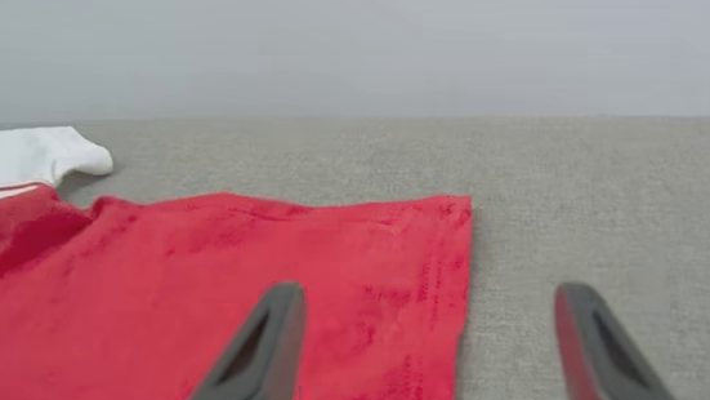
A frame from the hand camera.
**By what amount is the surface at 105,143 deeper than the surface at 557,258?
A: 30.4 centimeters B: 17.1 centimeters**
B

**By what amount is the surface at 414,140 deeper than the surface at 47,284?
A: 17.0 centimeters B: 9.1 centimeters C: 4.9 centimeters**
B

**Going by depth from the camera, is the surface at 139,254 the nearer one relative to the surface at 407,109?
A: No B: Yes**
B

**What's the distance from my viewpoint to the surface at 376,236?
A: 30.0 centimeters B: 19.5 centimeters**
A

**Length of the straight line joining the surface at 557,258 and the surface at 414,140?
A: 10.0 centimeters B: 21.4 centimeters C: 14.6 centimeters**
C

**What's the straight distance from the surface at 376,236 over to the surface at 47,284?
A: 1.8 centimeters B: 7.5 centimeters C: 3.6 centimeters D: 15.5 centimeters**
D

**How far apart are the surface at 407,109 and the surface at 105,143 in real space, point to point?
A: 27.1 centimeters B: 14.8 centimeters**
A

